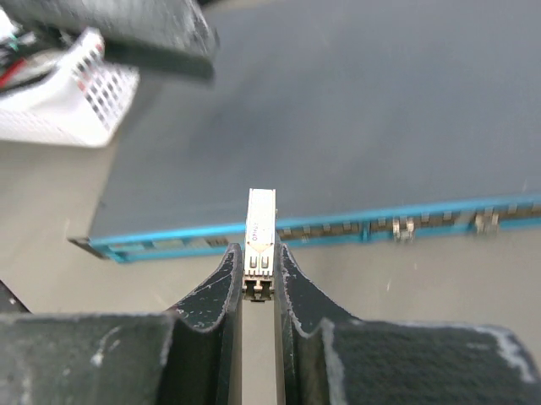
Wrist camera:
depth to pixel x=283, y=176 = 0.248 m
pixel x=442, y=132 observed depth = 0.236 m
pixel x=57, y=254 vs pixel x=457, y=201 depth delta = 0.104 m
